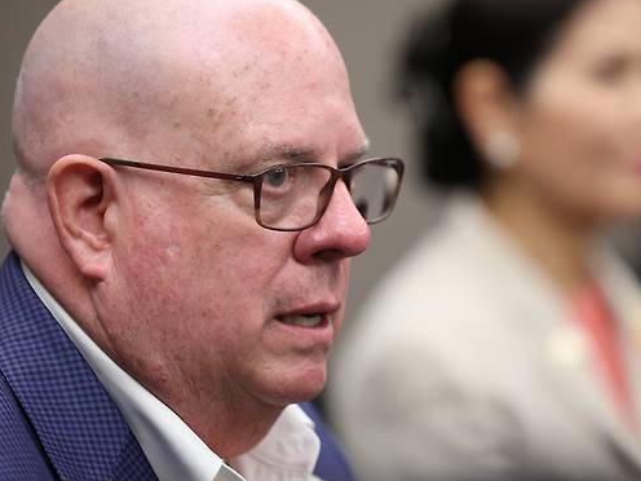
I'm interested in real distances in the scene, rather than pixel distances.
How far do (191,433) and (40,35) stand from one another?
0.49 m

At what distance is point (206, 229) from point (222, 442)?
0.94 feet

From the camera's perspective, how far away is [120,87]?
2.85m

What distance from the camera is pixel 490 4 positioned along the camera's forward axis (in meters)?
6.07

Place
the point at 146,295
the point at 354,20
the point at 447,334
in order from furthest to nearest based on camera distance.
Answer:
the point at 354,20
the point at 447,334
the point at 146,295

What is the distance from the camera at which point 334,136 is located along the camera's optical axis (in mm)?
2984

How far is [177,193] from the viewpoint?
9.44 ft

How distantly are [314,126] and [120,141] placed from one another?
22 cm

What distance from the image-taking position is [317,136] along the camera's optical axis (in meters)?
2.94

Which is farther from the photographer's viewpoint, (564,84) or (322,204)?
(564,84)

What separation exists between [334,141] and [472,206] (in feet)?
10.7

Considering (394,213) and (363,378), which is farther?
(394,213)

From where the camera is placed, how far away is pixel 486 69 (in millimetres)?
6173

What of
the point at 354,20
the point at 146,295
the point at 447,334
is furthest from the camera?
the point at 354,20

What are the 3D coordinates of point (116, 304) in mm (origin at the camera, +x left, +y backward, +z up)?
(224, -2916, -70)

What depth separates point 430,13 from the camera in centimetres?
656

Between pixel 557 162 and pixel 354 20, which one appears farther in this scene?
pixel 354 20

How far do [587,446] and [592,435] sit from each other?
0.03 m

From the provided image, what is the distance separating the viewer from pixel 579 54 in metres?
6.01

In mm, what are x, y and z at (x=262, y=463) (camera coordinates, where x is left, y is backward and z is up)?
(70, -3245, -273)

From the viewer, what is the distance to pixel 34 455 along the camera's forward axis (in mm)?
2762

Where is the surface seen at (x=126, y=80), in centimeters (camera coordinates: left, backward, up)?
(21, -285, 17)

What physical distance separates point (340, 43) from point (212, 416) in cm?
619
